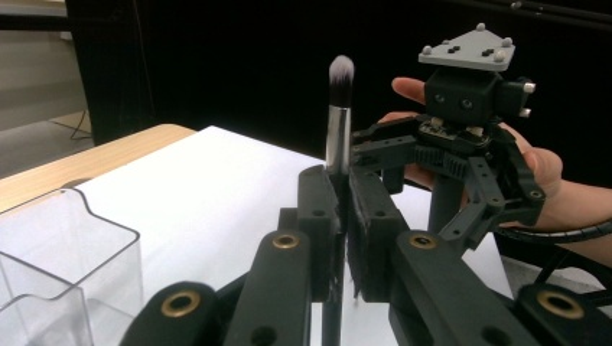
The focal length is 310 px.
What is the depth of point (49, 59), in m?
1.359
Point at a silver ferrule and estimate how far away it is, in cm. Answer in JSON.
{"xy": [338, 126], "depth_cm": 9.3}
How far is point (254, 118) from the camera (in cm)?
133.7
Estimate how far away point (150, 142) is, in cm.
53.8
